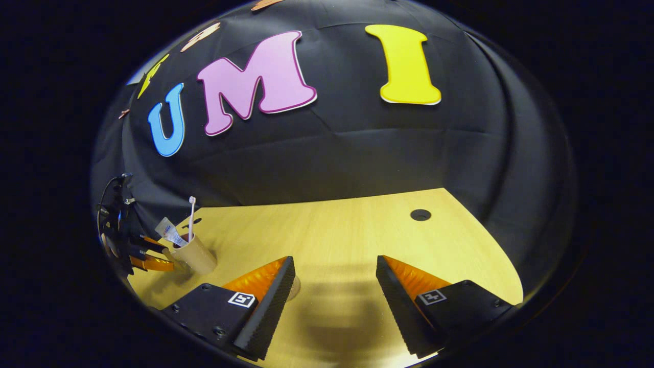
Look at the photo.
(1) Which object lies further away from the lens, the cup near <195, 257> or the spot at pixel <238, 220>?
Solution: the spot at pixel <238, 220>
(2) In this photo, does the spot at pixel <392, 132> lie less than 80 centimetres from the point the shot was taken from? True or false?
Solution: true
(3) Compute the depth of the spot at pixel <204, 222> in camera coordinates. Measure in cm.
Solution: around 52.3 centimetres
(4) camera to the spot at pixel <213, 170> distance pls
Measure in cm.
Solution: around 50.5 centimetres
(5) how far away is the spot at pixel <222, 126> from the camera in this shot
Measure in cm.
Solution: around 38.9 centimetres
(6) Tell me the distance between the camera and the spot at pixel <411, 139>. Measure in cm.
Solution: around 38.3 centimetres
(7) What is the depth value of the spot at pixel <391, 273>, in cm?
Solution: around 10.5 centimetres
